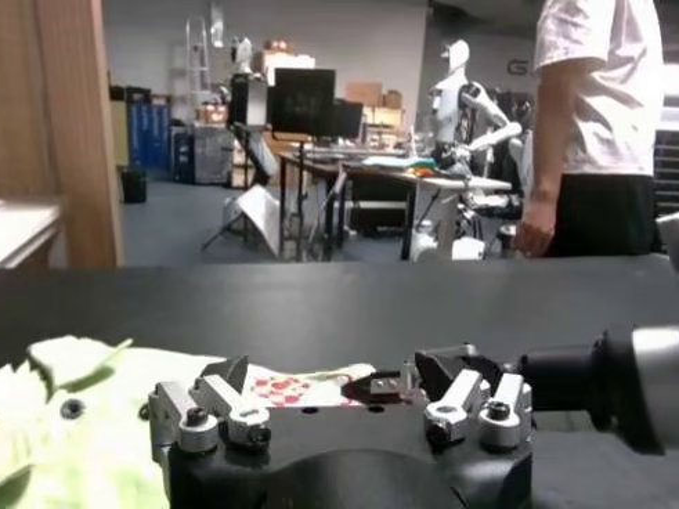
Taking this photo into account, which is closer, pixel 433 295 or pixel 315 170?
pixel 433 295

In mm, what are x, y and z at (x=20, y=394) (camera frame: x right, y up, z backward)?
(-227, -100, -309)

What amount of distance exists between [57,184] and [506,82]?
22.836 ft

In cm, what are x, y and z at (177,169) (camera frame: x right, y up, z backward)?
(-242.3, 126.9, -667.8)

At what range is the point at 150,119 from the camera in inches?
281.60

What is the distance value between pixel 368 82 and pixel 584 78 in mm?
6350

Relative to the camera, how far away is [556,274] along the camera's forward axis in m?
0.74

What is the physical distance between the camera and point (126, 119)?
280.91 inches

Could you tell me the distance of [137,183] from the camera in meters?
4.98

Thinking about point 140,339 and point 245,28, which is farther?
point 245,28

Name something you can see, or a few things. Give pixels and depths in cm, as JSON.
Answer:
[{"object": "T-shirt", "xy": [53, 414], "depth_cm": 29.6}]

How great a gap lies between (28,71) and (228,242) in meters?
2.51

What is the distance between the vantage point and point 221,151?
6.13 m

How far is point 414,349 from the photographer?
0.48 meters

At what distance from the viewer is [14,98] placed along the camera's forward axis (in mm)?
1203

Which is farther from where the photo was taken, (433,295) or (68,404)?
(433,295)

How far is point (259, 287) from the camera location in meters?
0.61

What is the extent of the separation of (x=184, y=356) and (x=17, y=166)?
48.08 inches
